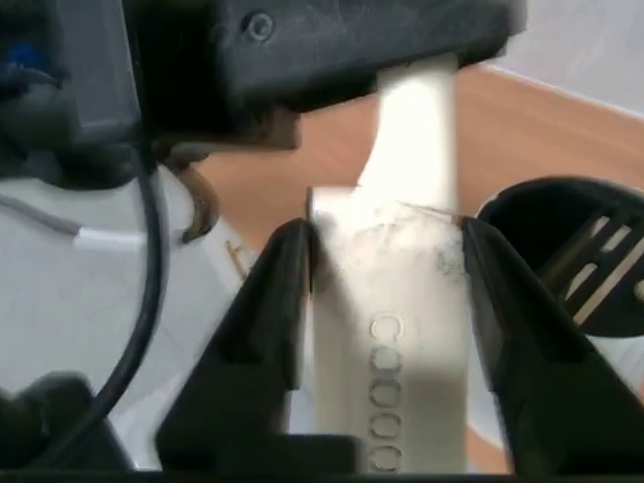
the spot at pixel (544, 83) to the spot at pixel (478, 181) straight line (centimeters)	24.8
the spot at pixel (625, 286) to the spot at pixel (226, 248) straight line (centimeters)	50.9
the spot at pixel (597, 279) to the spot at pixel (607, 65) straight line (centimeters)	52.7
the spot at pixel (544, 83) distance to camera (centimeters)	71.8
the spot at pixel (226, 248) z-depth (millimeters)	646
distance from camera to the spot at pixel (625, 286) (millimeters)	260
